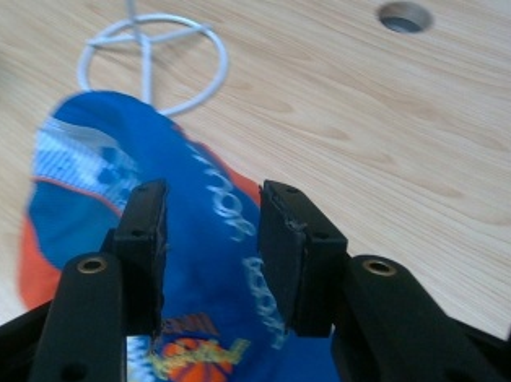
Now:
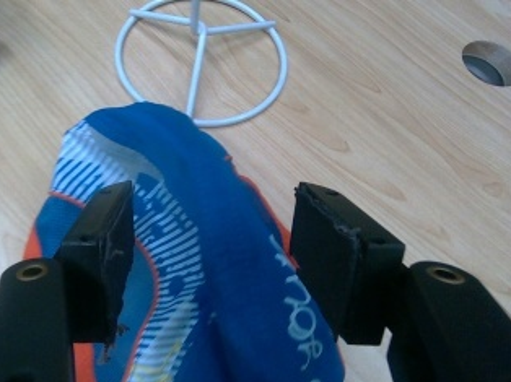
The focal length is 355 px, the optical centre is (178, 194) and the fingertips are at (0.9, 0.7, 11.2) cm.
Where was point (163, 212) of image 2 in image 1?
[128, 177]
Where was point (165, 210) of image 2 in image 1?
[129, 177]
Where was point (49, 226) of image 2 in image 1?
[38, 208]
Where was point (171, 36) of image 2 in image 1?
[126, 55]
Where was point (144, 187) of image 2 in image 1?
[107, 159]
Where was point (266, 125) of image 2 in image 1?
[216, 105]
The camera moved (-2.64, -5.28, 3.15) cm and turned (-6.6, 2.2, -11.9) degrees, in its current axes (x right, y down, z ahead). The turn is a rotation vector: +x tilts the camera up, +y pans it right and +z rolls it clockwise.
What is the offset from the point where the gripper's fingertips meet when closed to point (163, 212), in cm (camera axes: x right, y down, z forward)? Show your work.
Same point in image 1: (128, 177)
Lens distortion: small
With the camera's turn undone = (128, 177) rotated by (6.6, -2.2, 11.9) degrees = (122, 124)
Parallax in y = 124 - 212 = -88 px
Pixels from centre = 124 - 194 = -70 px
Depth = (focal length × move down - pixels from centre × move ahead) / parallax = (355 × (-5.28) - (-70) × 3.15) / (-88) = (-1874.4 - (-220.5)) / (-88) = -1653.9 / (-88) = 18.8 cm
Right of the camera = (x - centre x) × depth / focal length = (163 - 178) × 18.8 / 355 = -0.8 cm
Down from the camera = (y - centre y) × depth / focal length = (212 - 194) × 18.8 / 355 = 1.0 cm
From the fingertips = (right, down, depth) - fingertips = (-0.8, 1.0, 18.8) - (0.9, 0.7, 11.2) = (-1.7, 0.3, 7.6) cm
Between the fingers? no
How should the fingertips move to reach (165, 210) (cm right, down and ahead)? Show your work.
Same point in image 1: (129, 177)
Lens distortion: small
With the camera's turn undone = (129, 177) rotated by (6.6, -2.2, 11.9) degrees = (123, 124)
Parallax in y = 124 - 210 = -86 px
Pixels from centre = 124 - 194 = -70 px
Depth = (focal length × move down - pixels from centre × move ahead) / parallax = (355 × (-5.28) - (-70) × 3.15) / (-86) = (-1874.4 - (-220.5)) / (-86) = -1653.9 / (-86) = 19.2 cm
Right of the camera = (x - centre x) × depth / focal length = (165 - 178) × 19.2 / 355 = -0.7 cm
Down from the camera = (y - centre y) × depth / focal length = (210 - 194) × 19.2 / 355 = 0.9 cm
From the fingertips = (right, down, depth) - fingertips = (-0.7, 0.9, 19.2) - (0.9, 0.7, 11.2) = (-1.6, 0.2, 8.0) cm
Between the fingers? no
